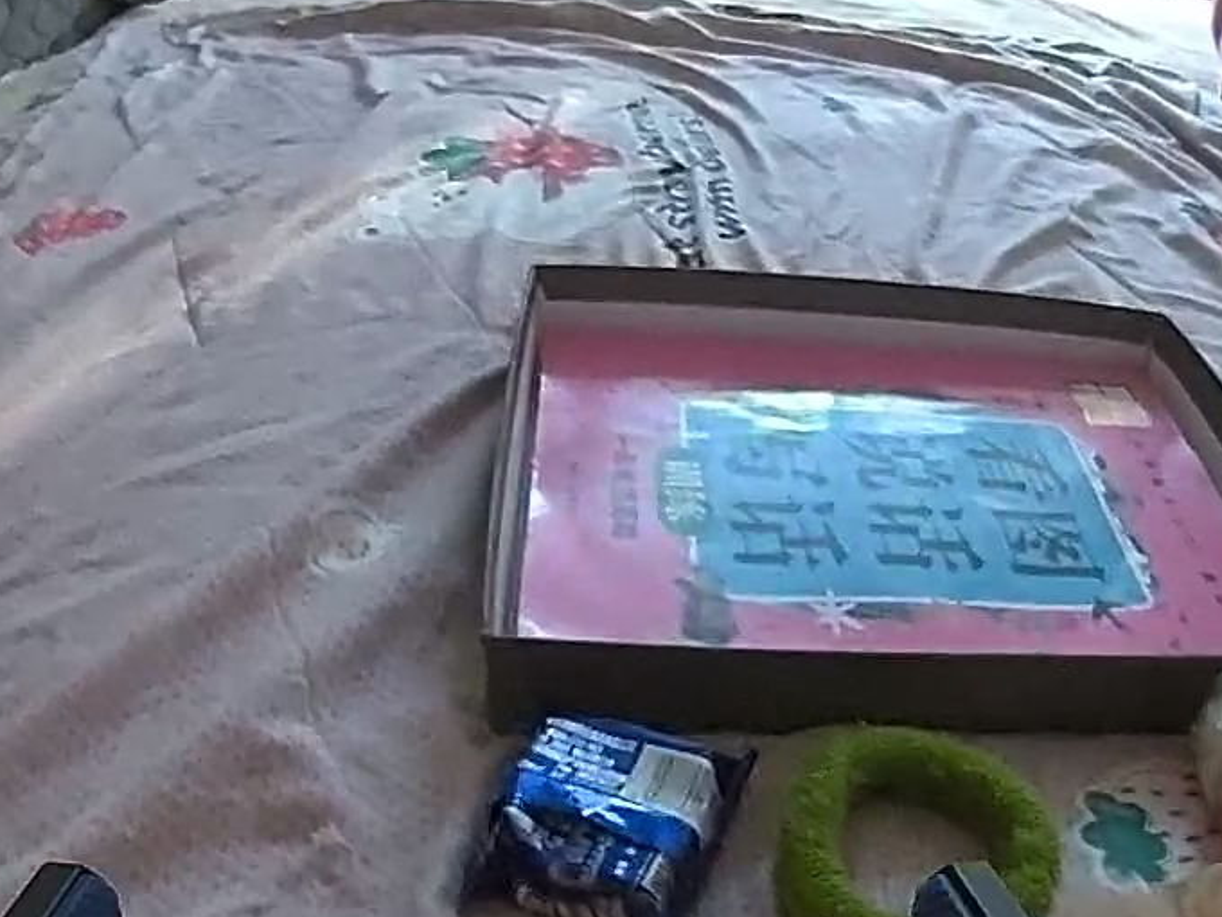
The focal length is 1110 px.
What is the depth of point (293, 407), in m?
0.436
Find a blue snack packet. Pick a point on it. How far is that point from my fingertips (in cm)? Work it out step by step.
Where the fingertips would meet: at (527, 862), depth ≈ 13.1 cm
Blue snack packet: at (611, 813), depth ≈ 27.0 cm
Ahead = object depth − fingertip depth = 27.0 − 13.1 = 13.9 cm
Right of the fingertips ≈ 2.1 cm
Down from the fingertips ≈ 2.5 cm
Straight-line distance = √(ahead² + right² + down²) = √(13.9² + 2.1² + 2.5²) = 14.3 cm
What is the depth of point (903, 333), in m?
0.473
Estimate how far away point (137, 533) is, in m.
0.376
